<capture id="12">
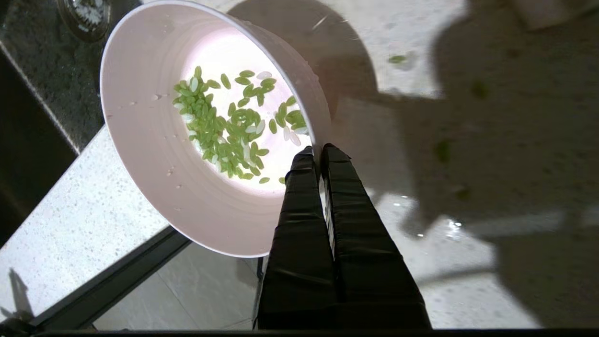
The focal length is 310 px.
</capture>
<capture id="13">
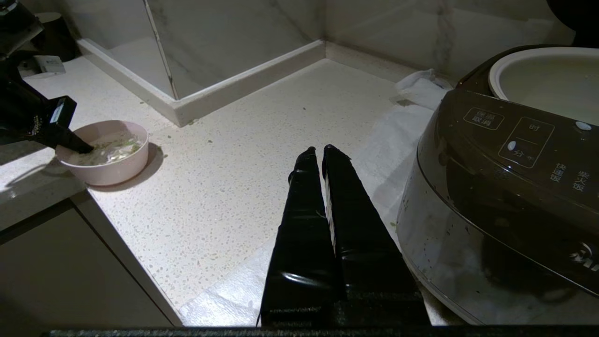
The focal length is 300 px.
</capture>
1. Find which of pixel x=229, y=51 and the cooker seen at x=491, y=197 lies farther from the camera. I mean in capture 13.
pixel x=229, y=51
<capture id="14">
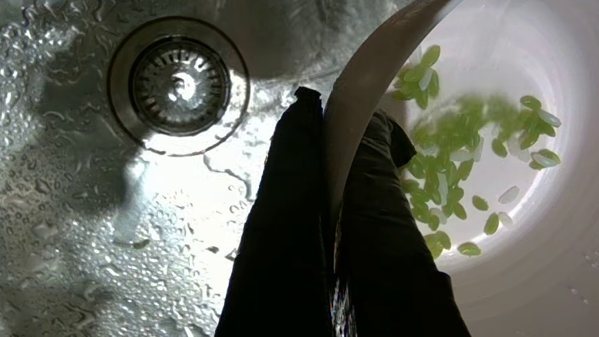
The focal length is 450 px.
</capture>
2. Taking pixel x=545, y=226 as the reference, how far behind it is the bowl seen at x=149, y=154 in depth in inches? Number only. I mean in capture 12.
1.3
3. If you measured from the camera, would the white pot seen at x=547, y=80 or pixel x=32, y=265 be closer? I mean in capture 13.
white pot seen at x=547, y=80
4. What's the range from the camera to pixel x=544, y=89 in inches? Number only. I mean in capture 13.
14.7
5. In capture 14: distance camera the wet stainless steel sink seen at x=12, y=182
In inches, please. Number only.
13.6
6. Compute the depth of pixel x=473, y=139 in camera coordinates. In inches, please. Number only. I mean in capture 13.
7.7
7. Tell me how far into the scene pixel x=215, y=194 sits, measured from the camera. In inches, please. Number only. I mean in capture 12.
7.8
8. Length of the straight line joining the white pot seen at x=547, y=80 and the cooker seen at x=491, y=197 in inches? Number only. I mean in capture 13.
11.5
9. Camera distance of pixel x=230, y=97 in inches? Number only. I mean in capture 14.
15.0
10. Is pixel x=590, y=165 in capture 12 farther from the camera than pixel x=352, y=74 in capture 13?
no
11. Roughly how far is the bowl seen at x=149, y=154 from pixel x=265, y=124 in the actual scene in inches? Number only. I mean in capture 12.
2.9
